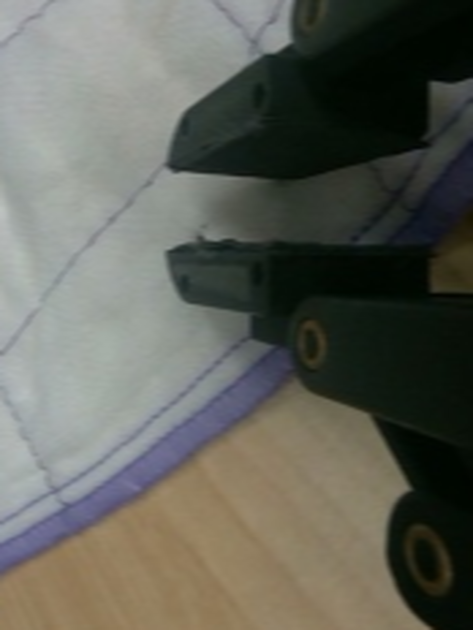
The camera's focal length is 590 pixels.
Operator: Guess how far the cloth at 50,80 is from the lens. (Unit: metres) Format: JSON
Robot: {"result_m": 0.126}
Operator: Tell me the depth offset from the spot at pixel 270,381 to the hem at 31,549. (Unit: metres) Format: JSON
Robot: {"result_m": 0.026}
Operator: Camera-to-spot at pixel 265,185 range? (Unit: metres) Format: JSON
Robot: {"result_m": 0.099}
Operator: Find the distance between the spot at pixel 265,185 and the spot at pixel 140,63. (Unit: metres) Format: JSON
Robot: {"result_m": 0.045}
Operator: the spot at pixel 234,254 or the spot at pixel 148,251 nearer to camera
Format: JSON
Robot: {"result": "spot at pixel 234,254"}
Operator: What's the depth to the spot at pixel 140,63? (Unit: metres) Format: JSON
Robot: {"result_m": 0.120}
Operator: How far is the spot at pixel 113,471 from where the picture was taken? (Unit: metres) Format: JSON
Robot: {"result_m": 0.128}
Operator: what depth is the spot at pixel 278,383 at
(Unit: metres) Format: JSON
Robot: {"result_m": 0.111}
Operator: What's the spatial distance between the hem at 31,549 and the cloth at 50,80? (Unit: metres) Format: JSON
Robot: {"result_m": 0.108}
